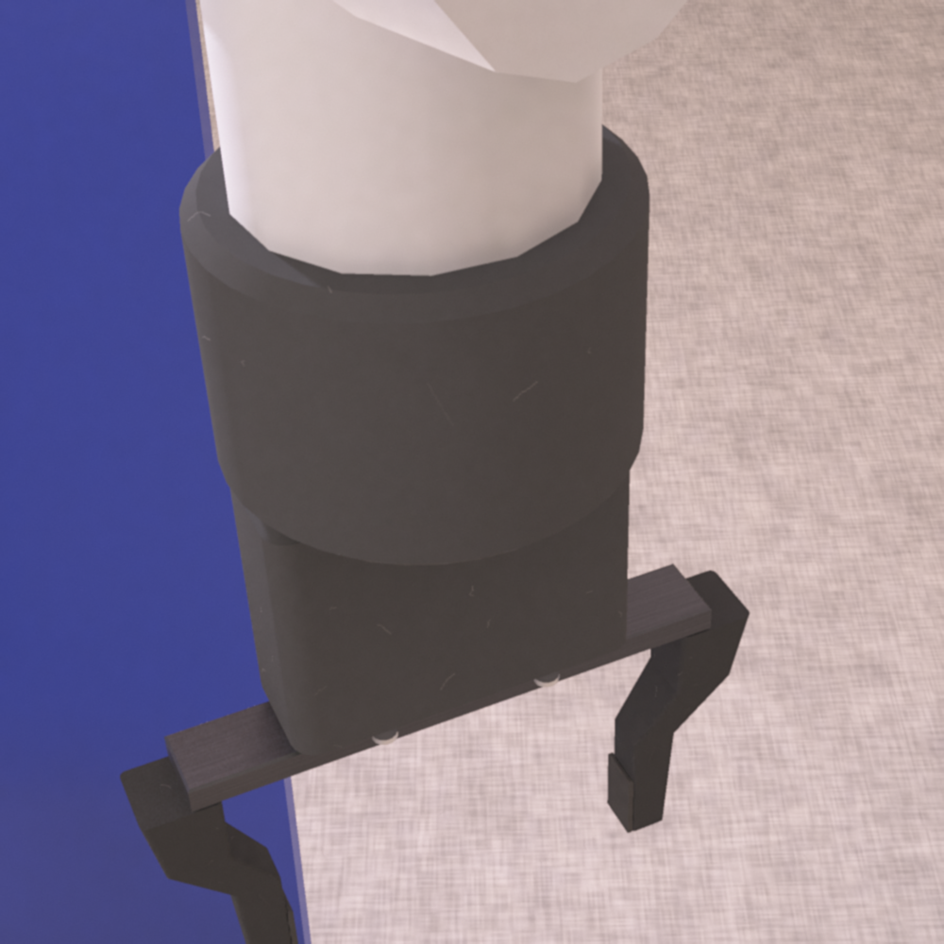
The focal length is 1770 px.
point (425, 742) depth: 1.957 m
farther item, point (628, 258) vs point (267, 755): Point (267, 755)
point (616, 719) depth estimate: 0.384 m
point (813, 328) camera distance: 2.571 m
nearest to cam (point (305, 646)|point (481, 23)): Point (481, 23)
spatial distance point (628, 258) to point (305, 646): 0.092 m
